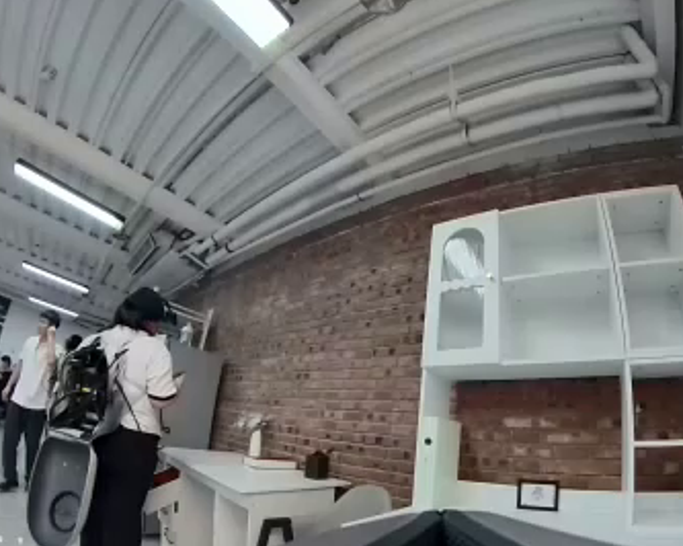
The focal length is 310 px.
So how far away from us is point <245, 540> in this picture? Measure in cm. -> 110.5
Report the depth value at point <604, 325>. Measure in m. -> 0.898
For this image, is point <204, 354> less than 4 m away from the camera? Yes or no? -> Yes
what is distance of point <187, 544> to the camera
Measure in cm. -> 136.5
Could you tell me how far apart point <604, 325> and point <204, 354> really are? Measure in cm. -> 284.0
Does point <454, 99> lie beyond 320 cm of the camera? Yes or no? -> No
